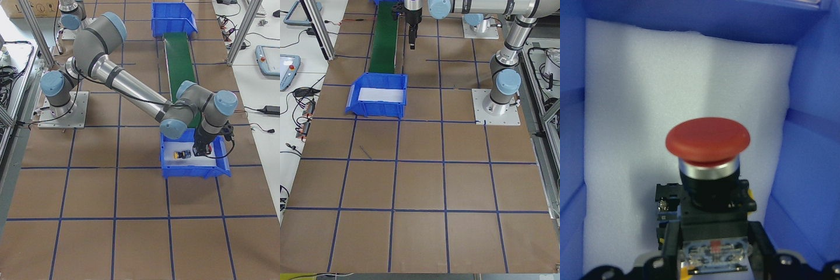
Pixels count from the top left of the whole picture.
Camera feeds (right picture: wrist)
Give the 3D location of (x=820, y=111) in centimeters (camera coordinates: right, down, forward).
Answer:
(8.7, -2.1, 19.7)

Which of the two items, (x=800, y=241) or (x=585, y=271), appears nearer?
(x=800, y=241)

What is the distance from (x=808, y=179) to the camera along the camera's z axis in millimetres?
206

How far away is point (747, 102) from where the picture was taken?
9.32 inches

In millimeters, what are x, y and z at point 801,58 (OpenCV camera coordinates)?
(83, -66, 222)

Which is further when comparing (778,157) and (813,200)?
(778,157)

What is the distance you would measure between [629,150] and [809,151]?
0.147 m

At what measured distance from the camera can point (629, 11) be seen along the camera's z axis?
0.646 feet

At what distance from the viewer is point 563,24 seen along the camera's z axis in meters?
0.167

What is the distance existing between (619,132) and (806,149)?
0.503 feet

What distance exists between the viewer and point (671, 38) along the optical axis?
0.711ft

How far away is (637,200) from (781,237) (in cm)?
13.2

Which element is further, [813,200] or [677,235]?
[813,200]

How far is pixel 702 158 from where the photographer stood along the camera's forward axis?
13.5 centimetres

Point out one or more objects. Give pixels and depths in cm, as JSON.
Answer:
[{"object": "red-capped button", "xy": [707, 145], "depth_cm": 13.5}]

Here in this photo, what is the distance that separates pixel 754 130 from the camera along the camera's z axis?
0.800 feet

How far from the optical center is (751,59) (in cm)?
22.8

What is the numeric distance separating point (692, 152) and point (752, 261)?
68 mm
